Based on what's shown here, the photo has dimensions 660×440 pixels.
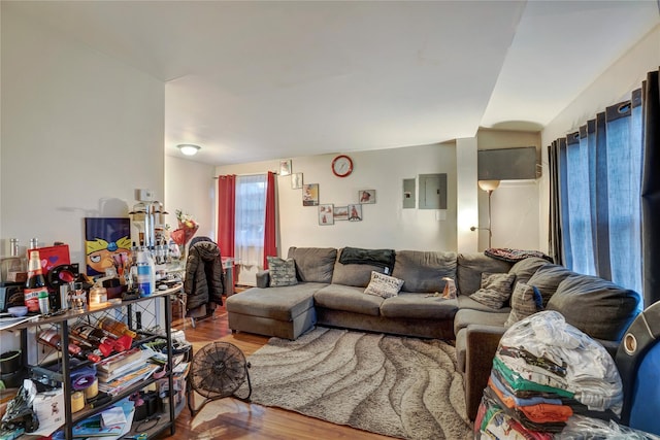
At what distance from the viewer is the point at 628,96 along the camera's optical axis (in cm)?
180

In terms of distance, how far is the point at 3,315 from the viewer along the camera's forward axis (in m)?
1.15

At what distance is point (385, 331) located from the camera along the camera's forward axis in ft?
9.95

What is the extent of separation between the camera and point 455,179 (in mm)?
3918

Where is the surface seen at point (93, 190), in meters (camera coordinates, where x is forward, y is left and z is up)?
(1.62, 1.38, 0.17)

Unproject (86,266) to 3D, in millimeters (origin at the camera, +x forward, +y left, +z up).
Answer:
(1587, 1393, -265)

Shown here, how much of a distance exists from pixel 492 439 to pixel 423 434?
53 centimetres

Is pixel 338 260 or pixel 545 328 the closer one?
pixel 545 328

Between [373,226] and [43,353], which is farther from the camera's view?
[373,226]

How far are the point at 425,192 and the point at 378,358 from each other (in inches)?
95.9

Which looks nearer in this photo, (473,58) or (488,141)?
(473,58)

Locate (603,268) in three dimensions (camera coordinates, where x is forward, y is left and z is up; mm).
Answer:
(2014, -1984, -351)

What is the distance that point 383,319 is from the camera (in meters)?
3.02

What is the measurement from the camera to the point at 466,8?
4.48 feet

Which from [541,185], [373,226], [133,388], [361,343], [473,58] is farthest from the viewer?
[373,226]

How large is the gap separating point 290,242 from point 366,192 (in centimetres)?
161

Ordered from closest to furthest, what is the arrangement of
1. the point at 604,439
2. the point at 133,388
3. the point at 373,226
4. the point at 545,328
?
the point at 604,439
the point at 545,328
the point at 133,388
the point at 373,226

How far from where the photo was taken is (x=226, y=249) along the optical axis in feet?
16.5

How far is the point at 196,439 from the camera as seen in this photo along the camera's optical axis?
1597 mm

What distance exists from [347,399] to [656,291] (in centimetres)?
189

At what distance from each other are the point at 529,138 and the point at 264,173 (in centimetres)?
398

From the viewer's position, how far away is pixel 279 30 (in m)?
1.51

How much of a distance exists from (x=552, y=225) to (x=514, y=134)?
132 centimetres
